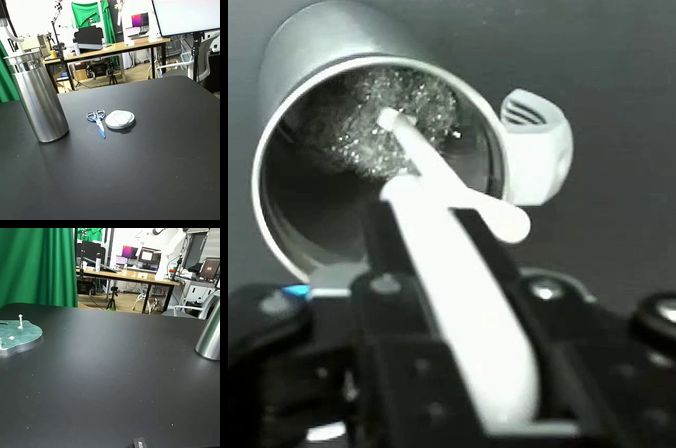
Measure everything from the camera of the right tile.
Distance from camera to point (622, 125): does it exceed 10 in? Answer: Yes.
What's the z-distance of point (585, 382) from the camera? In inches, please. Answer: Around 4.1 in.
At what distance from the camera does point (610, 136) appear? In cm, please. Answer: Around 51.1 cm.
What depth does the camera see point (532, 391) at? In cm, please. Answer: Around 11.6 cm.
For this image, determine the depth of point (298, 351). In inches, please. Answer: Around 4.6 in.
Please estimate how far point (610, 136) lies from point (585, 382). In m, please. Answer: Around 0.421 m.
